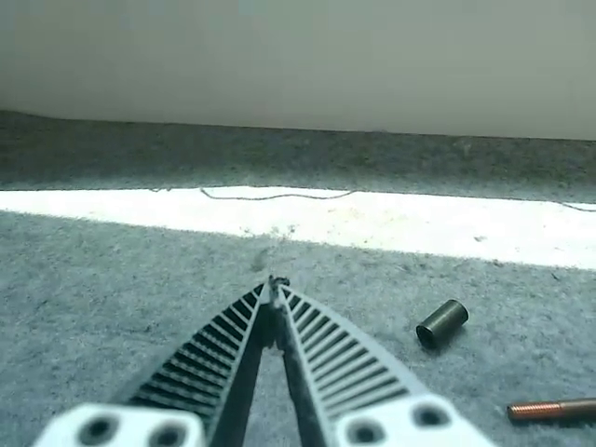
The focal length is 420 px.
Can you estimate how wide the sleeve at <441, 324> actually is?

0.020 m

